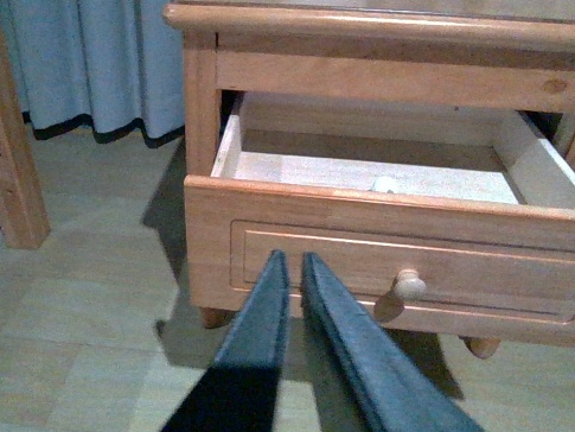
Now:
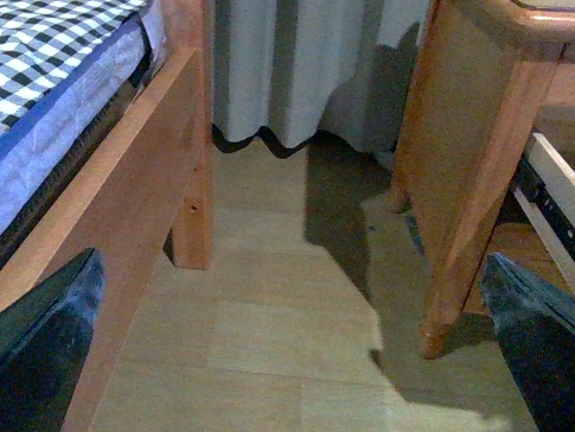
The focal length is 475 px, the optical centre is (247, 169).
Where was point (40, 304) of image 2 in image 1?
on the gripper
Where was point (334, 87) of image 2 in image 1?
hidden
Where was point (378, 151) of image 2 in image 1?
hidden
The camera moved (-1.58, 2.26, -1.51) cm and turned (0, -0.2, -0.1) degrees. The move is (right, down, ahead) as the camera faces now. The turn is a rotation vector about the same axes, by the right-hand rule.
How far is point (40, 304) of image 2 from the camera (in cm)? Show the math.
Match in image 1: it moves with the camera, so can't triangulate
Estimated depth ≈ 8.0 cm
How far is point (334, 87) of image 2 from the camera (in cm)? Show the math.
Match in image 1: hidden, so can't triangulate
Estimated depth ≈ 108.1 cm
